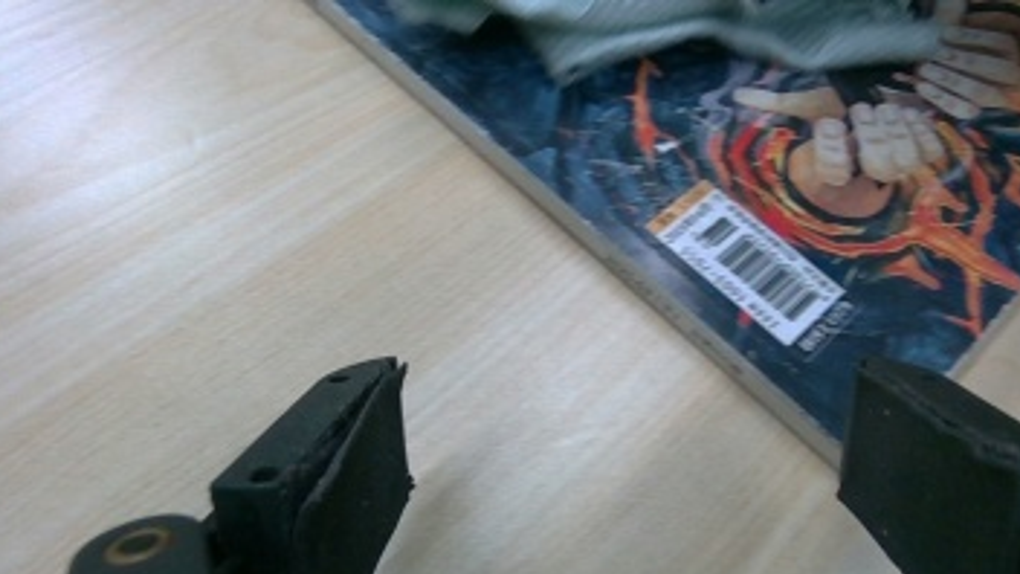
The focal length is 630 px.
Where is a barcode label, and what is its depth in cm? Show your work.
Pixel: (740, 256)
Edge pixels: (685, 210), (816, 319)
Size in pixels = √((816 - 685)² + (319 - 210)²) = 170 px
Actual size ≈ 3.6 cm
Distance = focal length · actual size / size in pixels = 630 · 3.6 / 170 = 13.3 cm
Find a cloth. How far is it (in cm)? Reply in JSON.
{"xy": [818, 36], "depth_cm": 16.6}
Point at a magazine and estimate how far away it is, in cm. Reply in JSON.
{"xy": [821, 253], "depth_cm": 13.3}
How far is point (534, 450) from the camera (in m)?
0.121
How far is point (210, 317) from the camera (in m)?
0.131
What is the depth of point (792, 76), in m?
0.159
